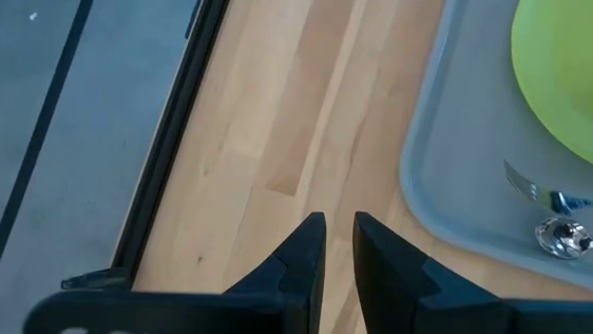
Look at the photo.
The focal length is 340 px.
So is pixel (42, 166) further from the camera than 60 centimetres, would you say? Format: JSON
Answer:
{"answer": true}
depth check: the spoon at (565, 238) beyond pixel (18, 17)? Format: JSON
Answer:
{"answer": false}
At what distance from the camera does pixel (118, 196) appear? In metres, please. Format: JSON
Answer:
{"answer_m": 1.373}
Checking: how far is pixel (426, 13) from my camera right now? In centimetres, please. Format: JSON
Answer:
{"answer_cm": 35.0}
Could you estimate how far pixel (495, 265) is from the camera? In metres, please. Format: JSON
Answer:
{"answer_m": 0.299}
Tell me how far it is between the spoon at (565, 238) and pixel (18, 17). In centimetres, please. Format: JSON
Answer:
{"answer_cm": 222.4}
